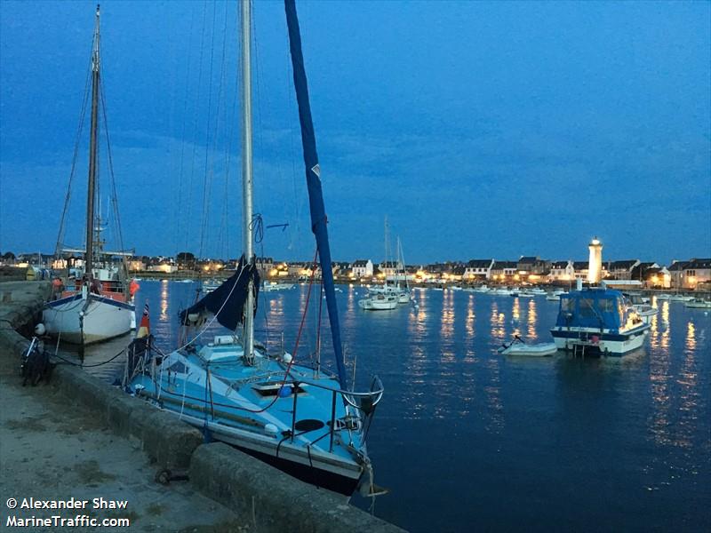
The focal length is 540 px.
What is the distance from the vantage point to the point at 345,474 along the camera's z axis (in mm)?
9148

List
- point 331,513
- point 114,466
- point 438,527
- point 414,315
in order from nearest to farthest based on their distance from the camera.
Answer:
point 331,513 < point 114,466 < point 438,527 < point 414,315

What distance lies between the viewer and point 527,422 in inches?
841

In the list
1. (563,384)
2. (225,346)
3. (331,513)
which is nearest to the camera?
(331,513)

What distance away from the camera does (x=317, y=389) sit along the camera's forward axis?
1290 centimetres

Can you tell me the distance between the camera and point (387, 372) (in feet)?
102

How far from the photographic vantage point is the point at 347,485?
9242 millimetres

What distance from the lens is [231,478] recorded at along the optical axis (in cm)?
585

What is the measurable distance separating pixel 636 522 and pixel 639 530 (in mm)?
442

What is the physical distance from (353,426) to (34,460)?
5.47 m

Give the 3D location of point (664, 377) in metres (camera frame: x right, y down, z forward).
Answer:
(18.13, 6.50, 31.56)

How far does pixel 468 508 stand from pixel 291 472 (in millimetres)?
6202

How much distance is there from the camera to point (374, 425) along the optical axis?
66.1 ft

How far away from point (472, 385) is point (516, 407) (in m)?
4.21

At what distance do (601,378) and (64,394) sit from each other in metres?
29.0

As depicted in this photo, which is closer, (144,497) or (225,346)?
(144,497)

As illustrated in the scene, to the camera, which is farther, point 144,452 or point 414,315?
point 414,315

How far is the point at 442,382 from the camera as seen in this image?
2858 centimetres

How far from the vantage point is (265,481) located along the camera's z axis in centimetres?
551

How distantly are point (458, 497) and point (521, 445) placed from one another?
206 inches

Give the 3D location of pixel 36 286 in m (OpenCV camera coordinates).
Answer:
(-36.96, 2.32, 62.38)

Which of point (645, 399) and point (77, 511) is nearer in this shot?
point (77, 511)

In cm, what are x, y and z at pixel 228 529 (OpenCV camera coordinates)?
(-127, 264, 539)
